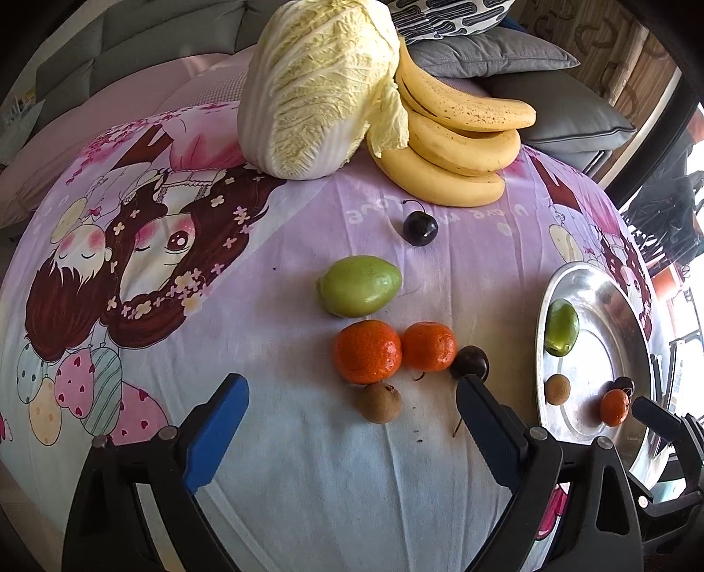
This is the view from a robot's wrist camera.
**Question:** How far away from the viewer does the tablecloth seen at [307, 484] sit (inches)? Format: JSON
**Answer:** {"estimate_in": 5.3}

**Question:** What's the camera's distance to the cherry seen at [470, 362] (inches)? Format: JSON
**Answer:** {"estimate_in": 6.4}

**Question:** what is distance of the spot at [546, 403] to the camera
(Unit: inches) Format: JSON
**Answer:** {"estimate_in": 6.7}

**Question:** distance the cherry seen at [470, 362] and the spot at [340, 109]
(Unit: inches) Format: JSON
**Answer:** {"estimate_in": 7.4}

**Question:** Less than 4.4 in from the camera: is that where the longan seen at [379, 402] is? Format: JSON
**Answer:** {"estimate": false}

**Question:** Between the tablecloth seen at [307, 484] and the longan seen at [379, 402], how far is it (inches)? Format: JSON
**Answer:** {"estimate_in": 2.7}

